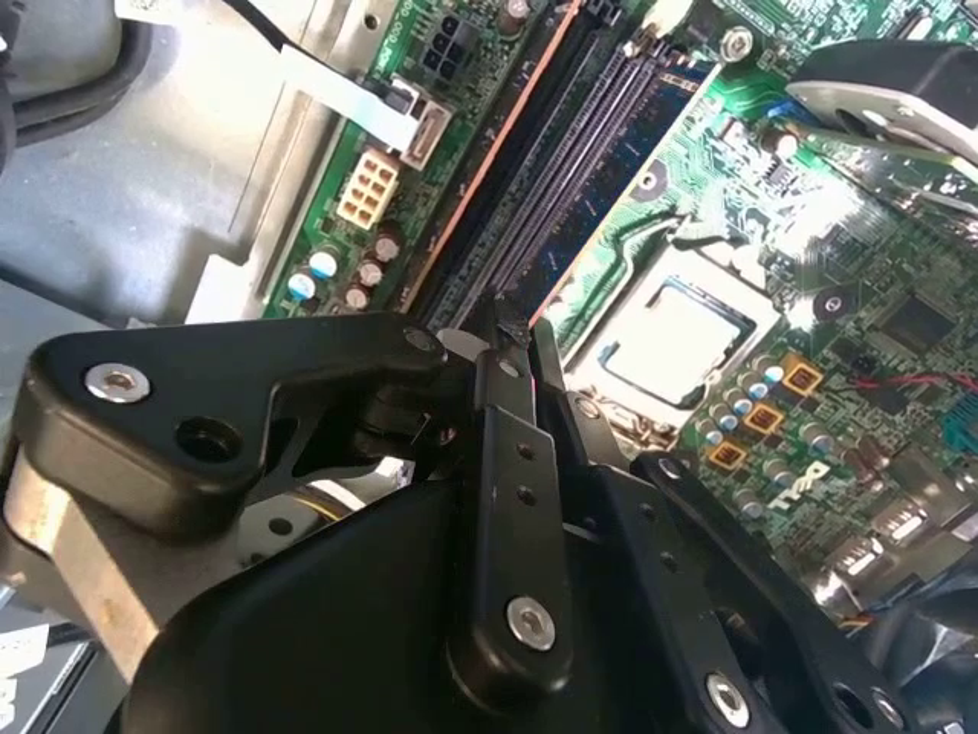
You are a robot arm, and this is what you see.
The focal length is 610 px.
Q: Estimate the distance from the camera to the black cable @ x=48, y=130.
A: Maybe 17.1 cm.
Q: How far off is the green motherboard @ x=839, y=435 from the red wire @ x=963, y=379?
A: Around 4.4 cm, point to point.
